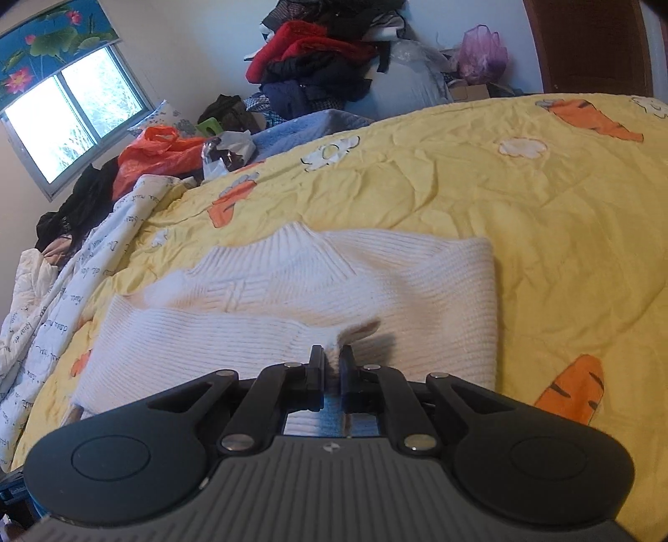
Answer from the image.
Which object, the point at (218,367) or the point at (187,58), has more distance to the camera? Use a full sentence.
When the point at (218,367) and the point at (187,58) are compared by camera distance, the farther is the point at (187,58).
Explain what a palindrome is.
A palindrome is a word or phrase that reads the same forwards and backwards, such as "level".
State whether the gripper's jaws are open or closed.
Nearly closed
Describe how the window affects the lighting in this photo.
The window is bright and overexposed, while the room inside is lit more dimly.
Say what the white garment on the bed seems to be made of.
It seems to be made of a soft, ribbed knit fabric.
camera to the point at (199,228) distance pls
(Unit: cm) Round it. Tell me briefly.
The point at (199,228) lies at roughly 48cm from the camera.
